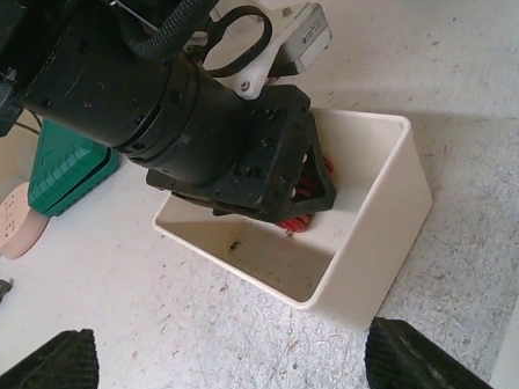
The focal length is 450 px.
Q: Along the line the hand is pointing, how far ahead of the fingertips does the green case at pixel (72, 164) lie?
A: Roughly 39.3 cm.
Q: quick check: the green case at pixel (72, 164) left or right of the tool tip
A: Left.
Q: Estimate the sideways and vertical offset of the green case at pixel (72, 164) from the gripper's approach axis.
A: 17.4 cm left; 12.9 cm down.
